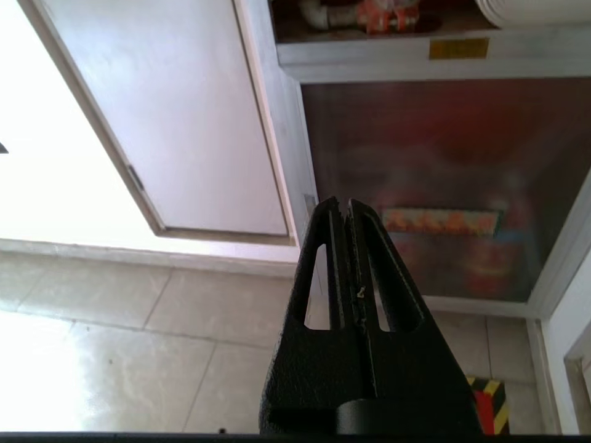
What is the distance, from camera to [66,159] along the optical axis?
135.3 centimetres

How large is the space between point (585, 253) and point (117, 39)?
126.1 cm

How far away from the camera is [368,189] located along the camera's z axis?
0.920 metres

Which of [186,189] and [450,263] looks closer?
[450,263]

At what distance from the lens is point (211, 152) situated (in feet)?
4.030

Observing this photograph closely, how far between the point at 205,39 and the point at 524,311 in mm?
1124

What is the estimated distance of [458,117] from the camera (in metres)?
0.745

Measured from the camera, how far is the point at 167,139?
4.053 ft

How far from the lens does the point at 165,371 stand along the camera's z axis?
1361 millimetres

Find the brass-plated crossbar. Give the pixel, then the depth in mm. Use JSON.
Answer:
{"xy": [459, 49], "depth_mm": 656}

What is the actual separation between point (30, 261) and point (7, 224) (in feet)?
0.625

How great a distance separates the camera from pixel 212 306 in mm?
1510

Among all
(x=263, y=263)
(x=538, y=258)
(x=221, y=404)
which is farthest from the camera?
(x=263, y=263)

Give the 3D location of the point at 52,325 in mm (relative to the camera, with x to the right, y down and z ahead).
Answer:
(-939, 400, 1567)

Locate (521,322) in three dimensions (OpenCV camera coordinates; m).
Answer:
(0.728, 0.326, 1.259)

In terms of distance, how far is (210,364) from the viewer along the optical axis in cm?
135.2

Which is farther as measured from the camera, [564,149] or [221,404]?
[221,404]

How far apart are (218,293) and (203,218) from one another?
30.1cm
